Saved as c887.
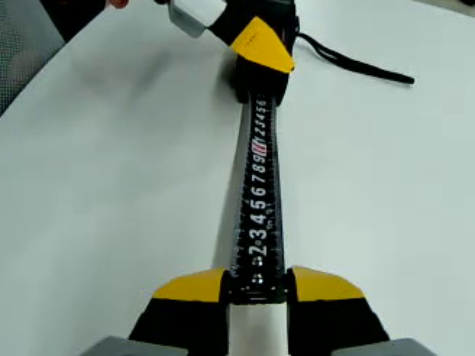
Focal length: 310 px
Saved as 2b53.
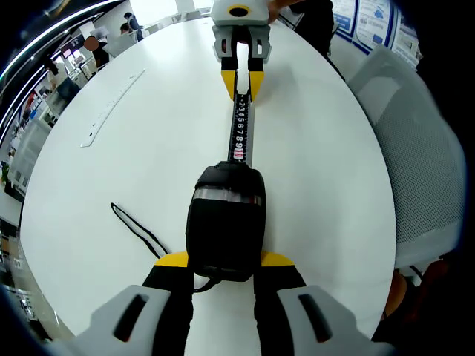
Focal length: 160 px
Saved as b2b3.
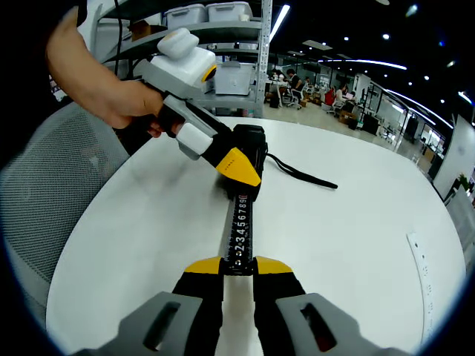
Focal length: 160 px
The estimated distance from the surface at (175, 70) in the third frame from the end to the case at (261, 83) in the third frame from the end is 9.9 cm.
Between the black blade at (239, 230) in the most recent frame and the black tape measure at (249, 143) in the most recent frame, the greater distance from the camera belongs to the black tape measure.
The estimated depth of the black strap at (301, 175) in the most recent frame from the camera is 25.2 cm.
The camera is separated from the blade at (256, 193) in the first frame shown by 15.8 cm.
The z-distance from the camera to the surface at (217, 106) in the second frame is 22.8 cm.
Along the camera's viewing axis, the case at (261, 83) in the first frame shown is 23.7 cm out.
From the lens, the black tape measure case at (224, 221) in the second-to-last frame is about 7.7 cm away.
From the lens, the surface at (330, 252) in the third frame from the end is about 17.4 cm away.
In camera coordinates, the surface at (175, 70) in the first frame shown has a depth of 28.6 cm.
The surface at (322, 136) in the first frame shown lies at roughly 23.2 cm from the camera.
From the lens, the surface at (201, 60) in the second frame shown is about 31.7 cm away.
